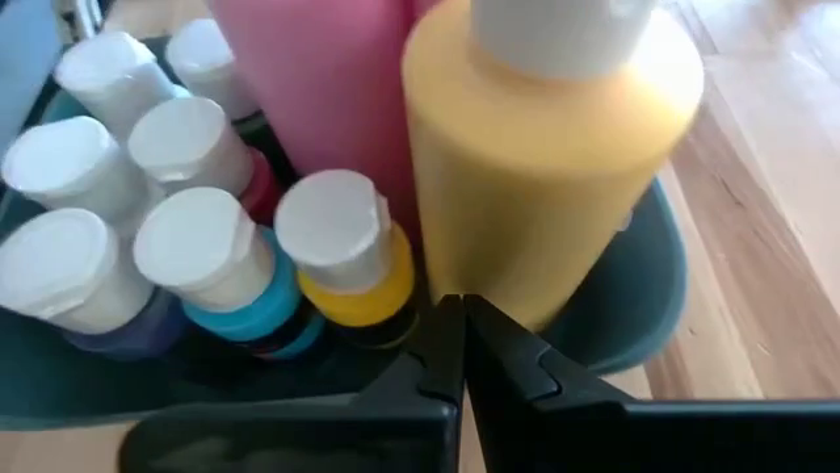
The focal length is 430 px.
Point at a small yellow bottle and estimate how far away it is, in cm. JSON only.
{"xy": [343, 241], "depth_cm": 10.3}
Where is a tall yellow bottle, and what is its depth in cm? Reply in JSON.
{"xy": [553, 83], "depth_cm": 6.3}
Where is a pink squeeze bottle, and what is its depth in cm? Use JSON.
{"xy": [316, 47], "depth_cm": 9.8}
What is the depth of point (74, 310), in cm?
9.8
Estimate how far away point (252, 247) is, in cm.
10.5
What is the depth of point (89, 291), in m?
0.098
